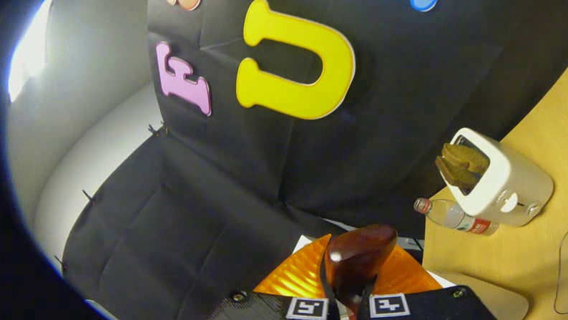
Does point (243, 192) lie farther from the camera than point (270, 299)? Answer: yes
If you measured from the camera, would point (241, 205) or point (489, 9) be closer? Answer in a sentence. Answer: The closer one is point (489, 9).
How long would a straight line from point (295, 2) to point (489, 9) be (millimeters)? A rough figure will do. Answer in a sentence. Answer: I'd say 391mm.
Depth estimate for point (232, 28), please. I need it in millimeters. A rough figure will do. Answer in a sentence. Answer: The depth is 503mm.
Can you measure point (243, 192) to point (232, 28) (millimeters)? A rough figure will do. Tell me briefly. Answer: About 621mm, straight-line.
